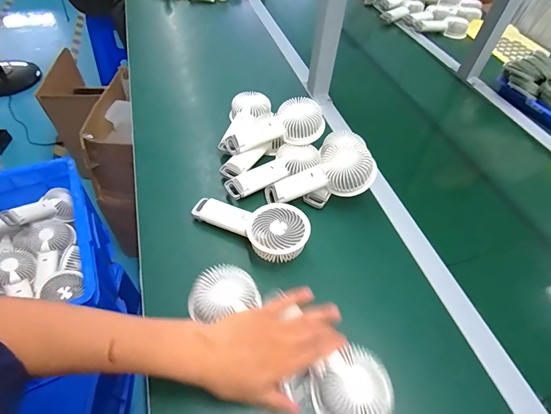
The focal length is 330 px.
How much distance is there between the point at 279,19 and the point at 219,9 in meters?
1.29

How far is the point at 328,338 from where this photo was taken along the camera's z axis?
1.245ft

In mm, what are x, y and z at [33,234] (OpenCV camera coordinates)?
(-511, 59, 699)

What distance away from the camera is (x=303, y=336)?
376 millimetres

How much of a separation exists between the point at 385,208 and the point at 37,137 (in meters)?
1.81

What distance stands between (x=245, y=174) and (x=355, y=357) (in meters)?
0.32

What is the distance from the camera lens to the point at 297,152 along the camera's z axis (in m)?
0.58

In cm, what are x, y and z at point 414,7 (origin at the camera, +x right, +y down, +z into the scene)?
(45.4, -65.2, 106.4)

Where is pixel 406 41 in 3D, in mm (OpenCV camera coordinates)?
(417, -525, 1037)

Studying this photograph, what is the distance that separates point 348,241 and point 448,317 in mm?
180

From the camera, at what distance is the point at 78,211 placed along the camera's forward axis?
27.35 inches

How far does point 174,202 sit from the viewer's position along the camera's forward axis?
918 millimetres

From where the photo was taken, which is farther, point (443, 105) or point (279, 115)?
point (443, 105)

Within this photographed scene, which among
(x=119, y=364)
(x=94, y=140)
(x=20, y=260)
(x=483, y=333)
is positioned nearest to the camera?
(x=119, y=364)

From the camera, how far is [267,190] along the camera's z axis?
55.6 cm

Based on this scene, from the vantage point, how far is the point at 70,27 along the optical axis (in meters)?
2.23

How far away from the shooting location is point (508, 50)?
0.99 meters

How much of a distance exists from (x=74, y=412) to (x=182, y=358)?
64.7 cm

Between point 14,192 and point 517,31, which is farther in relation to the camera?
point 517,31

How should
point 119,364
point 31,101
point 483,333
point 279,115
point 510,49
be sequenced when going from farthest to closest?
point 31,101 → point 510,49 → point 279,115 → point 483,333 → point 119,364

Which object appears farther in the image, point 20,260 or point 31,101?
point 31,101

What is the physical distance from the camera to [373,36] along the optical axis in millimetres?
1104

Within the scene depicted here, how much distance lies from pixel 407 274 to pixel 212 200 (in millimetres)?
326
